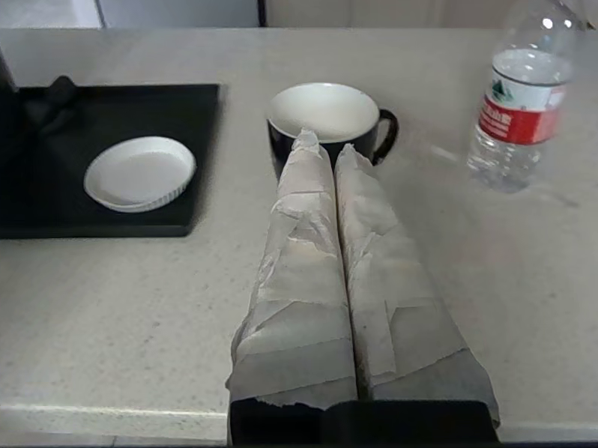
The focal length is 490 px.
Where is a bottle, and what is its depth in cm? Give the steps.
Pixel: (546, 22)
Endpoints: (494, 53), (571, 77)
Span in the image = sqrt((571 - 494)^2 + (77 - 53)^2) = 81 px
Real span ≈ 6.2 cm
Depth = focal length * real span / span in the image = 490 * 6.2 / 81 = 37.5 cm
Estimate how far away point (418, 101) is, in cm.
56.2
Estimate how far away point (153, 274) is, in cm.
38.8
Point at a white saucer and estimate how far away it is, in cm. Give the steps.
Pixel: (140, 172)
Endpoints: (84, 186), (194, 164)
Span in the image = sqrt((194 - 84)^2 + (186 - 164)^2) = 112 px
Real span ≈ 10.4 cm
Depth = focal length * real span / span in the image = 490 * 10.4 / 112 = 45.5 cm
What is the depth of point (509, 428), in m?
0.299
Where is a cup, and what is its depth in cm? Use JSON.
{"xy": [330, 109], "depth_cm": 43.8}
